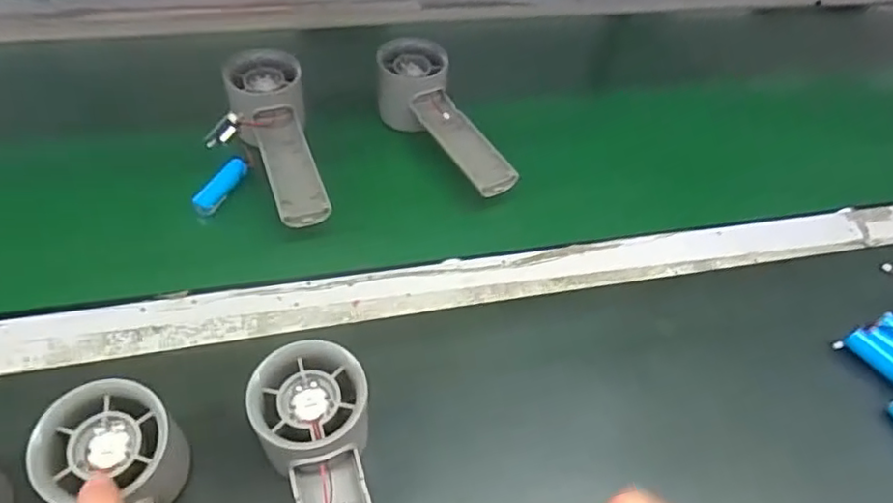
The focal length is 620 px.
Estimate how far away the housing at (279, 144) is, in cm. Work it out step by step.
Endpoints: (256, 49), (296, 228)
Real size ≈ 13.6 cm
Size in pixels = √((296 - 256)² + (228 - 49)²) = 183 px
Distance = focal length × real size / size in pixels = 620 × 13.6 / 183 = 46.1 cm
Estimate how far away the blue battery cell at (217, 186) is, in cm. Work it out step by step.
Endpoints: (196, 211), (246, 162)
Real size ≈ 5.1 cm
Size in pixels = √((246 - 196)² + (211 - 162)²) = 70 px
Distance = focal length × real size / size in pixels = 620 × 5.1 / 70 = 45.2 cm
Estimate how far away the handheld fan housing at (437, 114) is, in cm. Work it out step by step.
Endpoints: (390, 40), (484, 197)
Real size ≈ 14.4 cm
Size in pixels = √((484 - 390)² + (197 - 40)²) = 183 px
Distance = focal length × real size / size in pixels = 620 × 14.4 / 183 = 48.8 cm
